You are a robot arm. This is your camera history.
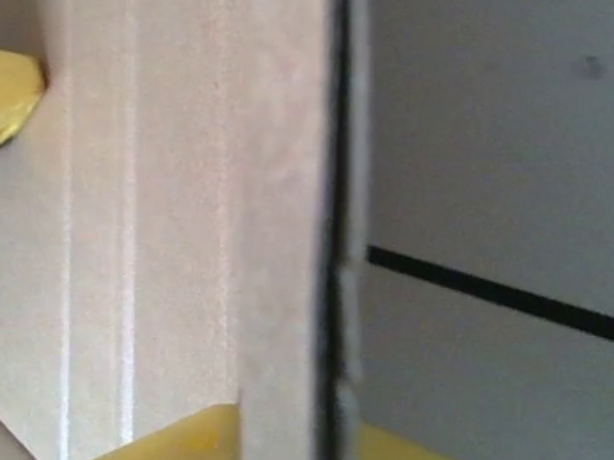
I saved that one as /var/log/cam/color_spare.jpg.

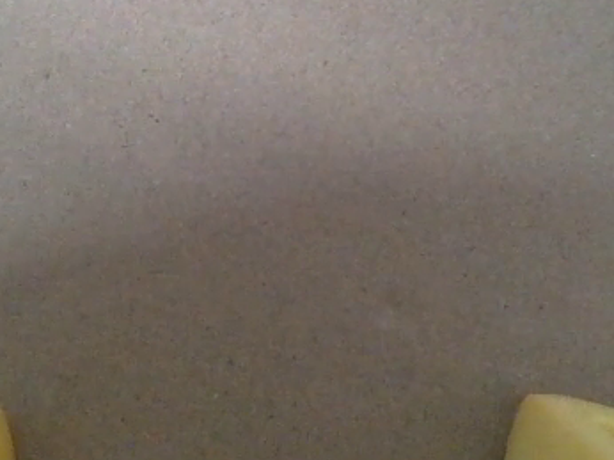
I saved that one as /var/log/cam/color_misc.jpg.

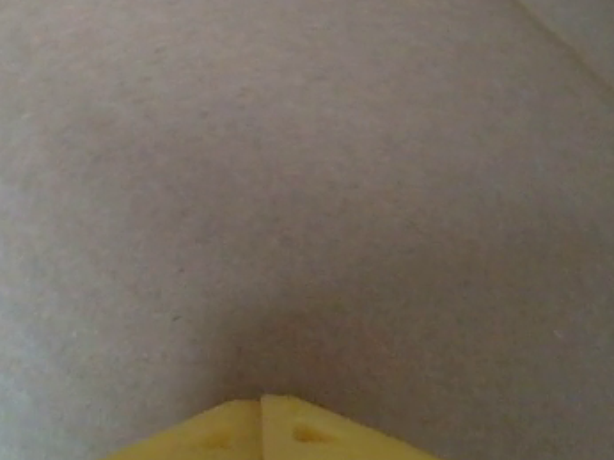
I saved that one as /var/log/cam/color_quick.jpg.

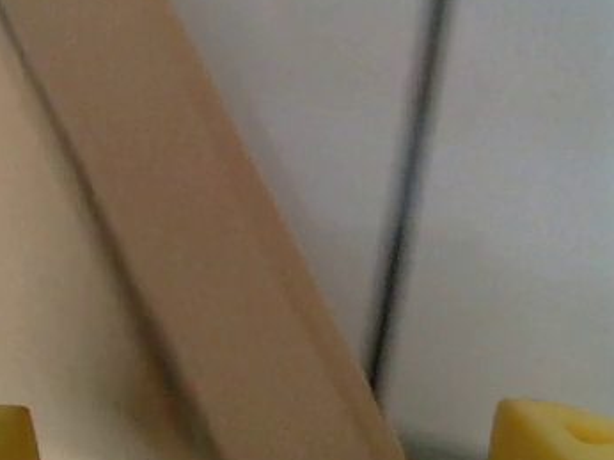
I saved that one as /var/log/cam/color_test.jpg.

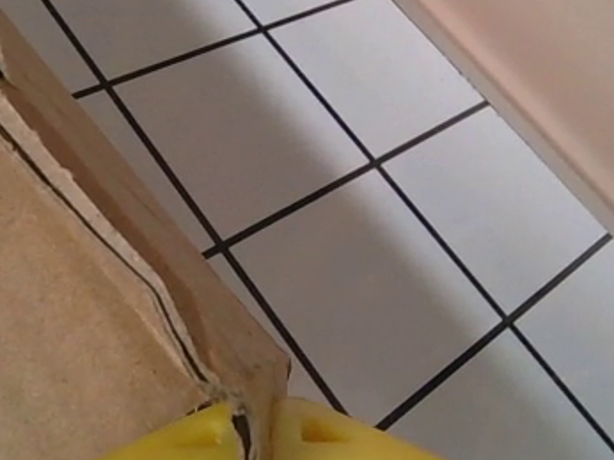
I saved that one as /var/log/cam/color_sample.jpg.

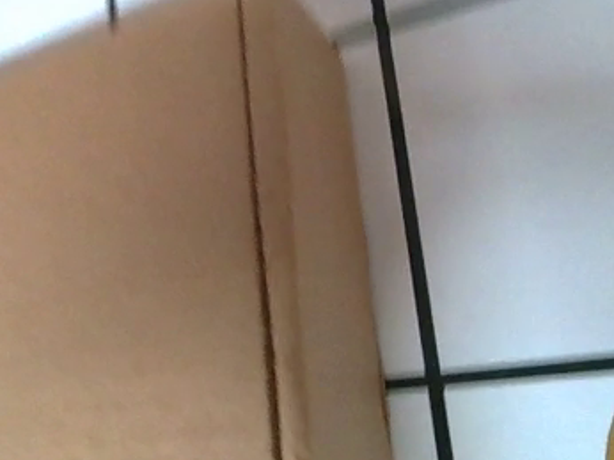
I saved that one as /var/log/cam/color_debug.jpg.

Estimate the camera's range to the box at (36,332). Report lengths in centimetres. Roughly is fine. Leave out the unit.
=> 17
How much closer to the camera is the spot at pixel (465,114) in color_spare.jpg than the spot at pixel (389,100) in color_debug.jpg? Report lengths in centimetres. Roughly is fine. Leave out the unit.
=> 7
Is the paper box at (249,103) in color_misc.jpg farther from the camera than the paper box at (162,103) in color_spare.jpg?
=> no
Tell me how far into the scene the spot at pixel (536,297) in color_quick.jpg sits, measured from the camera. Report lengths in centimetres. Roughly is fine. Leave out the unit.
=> 10
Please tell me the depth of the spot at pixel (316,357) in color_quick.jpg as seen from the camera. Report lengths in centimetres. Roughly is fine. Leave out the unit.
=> 10
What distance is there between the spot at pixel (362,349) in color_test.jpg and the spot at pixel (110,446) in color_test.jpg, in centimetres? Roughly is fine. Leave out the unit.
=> 5
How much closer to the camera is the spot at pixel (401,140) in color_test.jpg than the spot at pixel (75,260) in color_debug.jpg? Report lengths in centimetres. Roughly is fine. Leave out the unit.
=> 4
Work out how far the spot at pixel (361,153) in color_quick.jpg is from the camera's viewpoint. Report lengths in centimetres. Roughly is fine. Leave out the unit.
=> 10
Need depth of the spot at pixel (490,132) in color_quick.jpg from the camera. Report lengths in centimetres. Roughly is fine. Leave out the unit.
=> 10
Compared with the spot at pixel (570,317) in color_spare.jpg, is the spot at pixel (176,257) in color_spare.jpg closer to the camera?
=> no
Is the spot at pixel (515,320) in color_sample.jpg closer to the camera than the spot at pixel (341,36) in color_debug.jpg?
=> no
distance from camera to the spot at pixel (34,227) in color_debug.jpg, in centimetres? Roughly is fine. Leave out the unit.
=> 18
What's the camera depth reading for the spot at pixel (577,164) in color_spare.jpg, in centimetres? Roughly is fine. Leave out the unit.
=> 12
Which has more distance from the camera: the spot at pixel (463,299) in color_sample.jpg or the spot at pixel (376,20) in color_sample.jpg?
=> spot at pixel (376,20) in color_sample.jpg
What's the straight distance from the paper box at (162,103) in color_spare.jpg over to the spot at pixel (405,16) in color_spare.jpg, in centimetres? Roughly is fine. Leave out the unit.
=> 9
